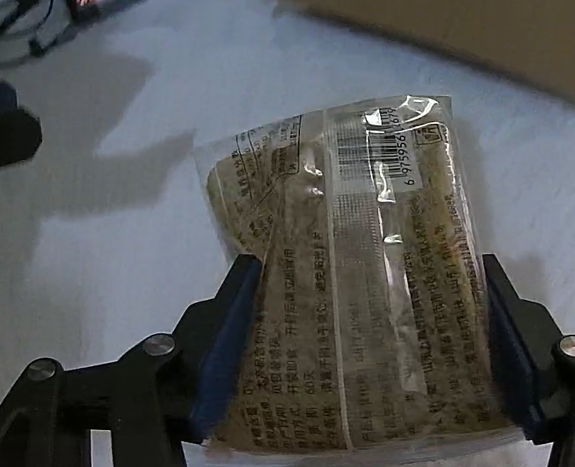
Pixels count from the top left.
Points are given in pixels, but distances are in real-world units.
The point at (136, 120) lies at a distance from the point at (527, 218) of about 25.7 cm.
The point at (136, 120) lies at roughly 28.6 cm from the camera.
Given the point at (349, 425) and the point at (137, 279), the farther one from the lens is the point at (137, 279).
